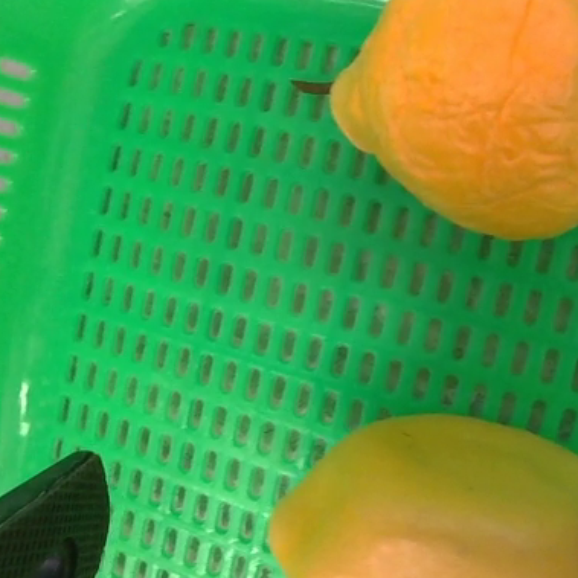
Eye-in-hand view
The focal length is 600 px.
<question>Which side of the yellow fruit at [458, 529] are the gripper jaws on in the image, right or left?</question>
<answer>Left.</answer>
<question>In image coordinates, is the green basket at [37, 205] located right or left of the orange fruit at [516, 57]?</question>
<answer>Left.</answer>
<question>does moving the yellow fruit at [458, 529] to the green basket at [37, 205] mean bringing it closer to the camera or farther from the camera?</question>
<answer>Farther.</answer>
<question>To be placed on the orange fruit at [516, 57], does the green basket at [37, 205] have to go down or up in the frame?</question>
<answer>Up.</answer>
<question>If someone dragged the green basket at [37, 205] to the orange fruit at [516, 57], would that drag bring the object closer to the camera or farther from it?</question>
<answer>Closer.</answer>
